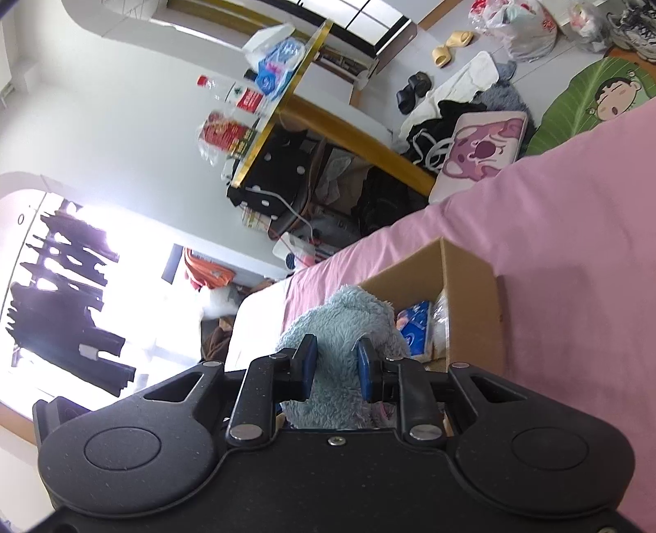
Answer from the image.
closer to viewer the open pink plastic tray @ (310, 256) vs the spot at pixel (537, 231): not found
distance from camera to the blue packet @ (414, 328): 334mm
